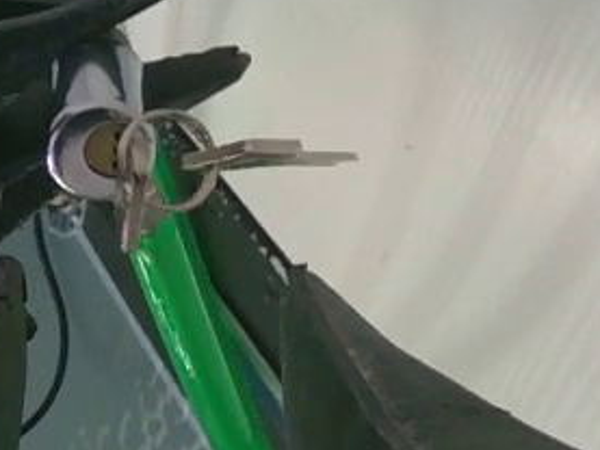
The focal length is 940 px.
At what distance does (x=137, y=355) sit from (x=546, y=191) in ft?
0.963

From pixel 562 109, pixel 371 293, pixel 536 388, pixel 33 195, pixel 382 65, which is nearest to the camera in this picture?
pixel 33 195

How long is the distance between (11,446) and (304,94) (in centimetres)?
24.5

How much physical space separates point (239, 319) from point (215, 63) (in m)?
0.209

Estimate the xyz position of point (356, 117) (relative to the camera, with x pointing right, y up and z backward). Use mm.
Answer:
(18, 38, -329)

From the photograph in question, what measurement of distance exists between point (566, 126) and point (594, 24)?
2.8 cm

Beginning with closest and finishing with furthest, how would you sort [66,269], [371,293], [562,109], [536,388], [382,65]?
1. [562,109]
2. [536,388]
3. [382,65]
4. [371,293]
5. [66,269]

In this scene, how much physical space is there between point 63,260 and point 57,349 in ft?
0.236

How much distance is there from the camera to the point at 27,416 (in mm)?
687

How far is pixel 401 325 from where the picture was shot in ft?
1.089

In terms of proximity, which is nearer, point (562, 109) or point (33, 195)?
point (33, 195)

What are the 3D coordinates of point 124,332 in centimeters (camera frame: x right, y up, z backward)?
(-9.8, -5.9, -51.4)

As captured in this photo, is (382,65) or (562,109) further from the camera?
(382,65)

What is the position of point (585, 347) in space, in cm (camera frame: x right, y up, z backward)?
(7.7, -3.3, -27.1)

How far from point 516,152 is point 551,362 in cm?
6.1

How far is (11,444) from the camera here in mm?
121

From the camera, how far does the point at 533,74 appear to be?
10.46 inches

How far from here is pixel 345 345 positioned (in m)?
0.110

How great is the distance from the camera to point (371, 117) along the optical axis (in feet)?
1.057

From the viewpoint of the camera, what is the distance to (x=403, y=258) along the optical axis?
32.3 centimetres

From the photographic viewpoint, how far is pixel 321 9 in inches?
13.06

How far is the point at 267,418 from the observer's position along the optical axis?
409mm

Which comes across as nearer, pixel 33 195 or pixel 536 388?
pixel 33 195
